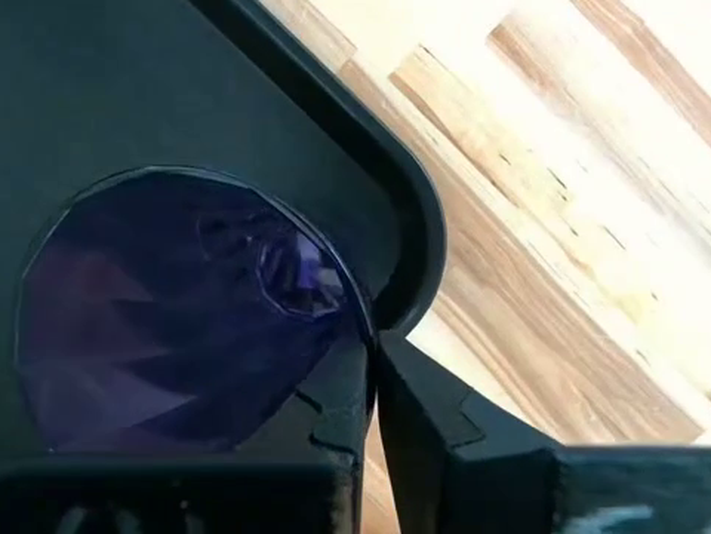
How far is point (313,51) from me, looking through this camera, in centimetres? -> ~25.3 cm
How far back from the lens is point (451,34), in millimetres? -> ~252 mm
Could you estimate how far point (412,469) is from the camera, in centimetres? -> ~7.6 cm
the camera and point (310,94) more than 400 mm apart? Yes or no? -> no
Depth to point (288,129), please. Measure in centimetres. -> ~25.9 cm
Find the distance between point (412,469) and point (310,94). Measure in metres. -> ~0.210 m
